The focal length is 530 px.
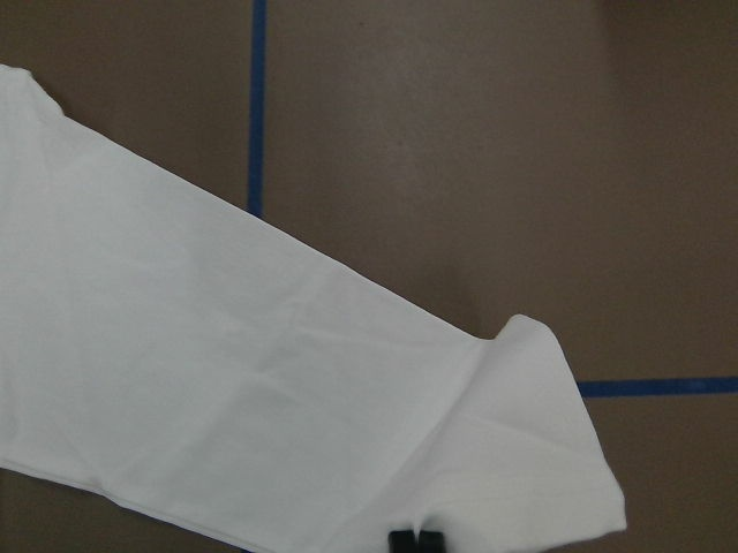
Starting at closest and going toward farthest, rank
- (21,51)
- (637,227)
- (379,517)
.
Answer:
1. (379,517)
2. (637,227)
3. (21,51)

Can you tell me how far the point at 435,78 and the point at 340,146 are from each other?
0.085 m

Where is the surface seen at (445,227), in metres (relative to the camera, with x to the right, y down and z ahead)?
(0.050, -0.032, 0.355)

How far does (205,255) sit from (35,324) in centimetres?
11.4

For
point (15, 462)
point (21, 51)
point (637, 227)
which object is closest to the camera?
point (15, 462)

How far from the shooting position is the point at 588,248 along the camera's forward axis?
0.354 meters

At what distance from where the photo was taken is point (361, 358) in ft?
1.097

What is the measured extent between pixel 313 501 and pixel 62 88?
0.328 meters

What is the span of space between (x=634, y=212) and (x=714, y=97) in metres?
0.111

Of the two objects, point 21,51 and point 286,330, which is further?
point 21,51

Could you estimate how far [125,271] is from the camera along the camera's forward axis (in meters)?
0.343

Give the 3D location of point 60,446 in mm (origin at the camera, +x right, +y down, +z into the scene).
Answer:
(-186, 103, 319)

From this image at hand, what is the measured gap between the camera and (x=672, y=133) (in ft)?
1.226

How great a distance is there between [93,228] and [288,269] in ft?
0.431

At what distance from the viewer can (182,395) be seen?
32.7 centimetres

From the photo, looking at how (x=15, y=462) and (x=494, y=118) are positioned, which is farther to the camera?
(x=494, y=118)

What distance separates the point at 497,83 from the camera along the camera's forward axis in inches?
14.98

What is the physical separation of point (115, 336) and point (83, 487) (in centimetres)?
9.0

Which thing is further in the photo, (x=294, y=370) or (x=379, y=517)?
(x=294, y=370)

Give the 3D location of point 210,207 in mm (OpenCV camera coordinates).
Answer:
(-107, -45, 356)

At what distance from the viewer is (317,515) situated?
0.314 meters

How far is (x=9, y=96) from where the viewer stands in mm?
371

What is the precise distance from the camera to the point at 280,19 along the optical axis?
1.279ft
